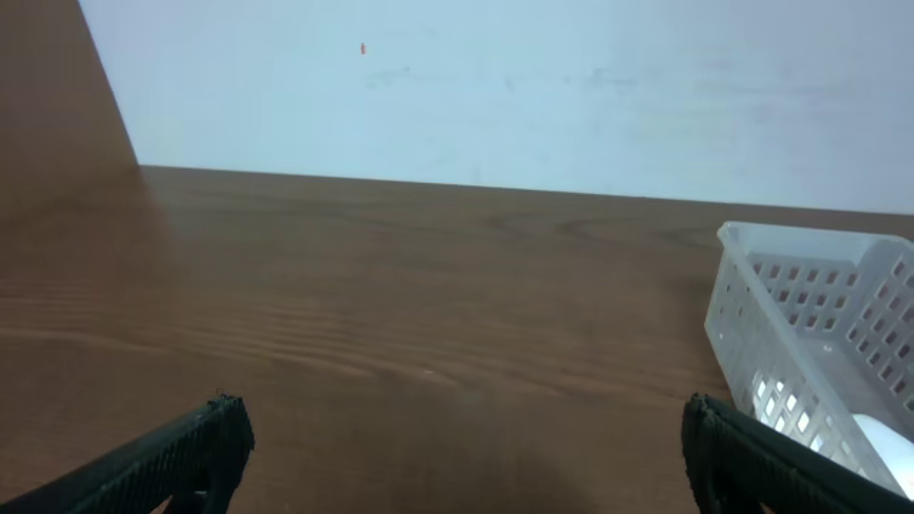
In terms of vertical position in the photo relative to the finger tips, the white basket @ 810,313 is further up.
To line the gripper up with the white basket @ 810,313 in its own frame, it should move 27.9 centimeters right and 12.8 centimeters down.
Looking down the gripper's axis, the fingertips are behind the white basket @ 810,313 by 23.9 centimeters.
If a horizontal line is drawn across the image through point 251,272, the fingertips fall below it.
